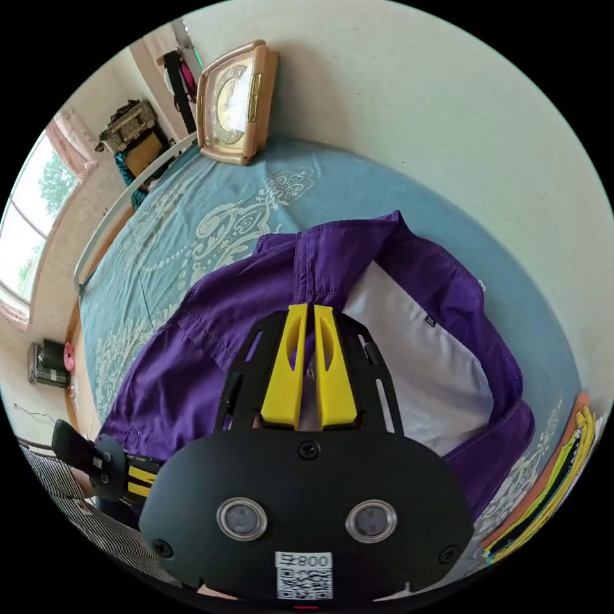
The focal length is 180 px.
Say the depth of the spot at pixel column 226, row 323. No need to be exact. About 196 millimetres
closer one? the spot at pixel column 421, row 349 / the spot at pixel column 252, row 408 The spot at pixel column 252, row 408
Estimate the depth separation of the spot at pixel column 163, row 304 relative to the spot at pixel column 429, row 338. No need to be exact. About 77 millimetres
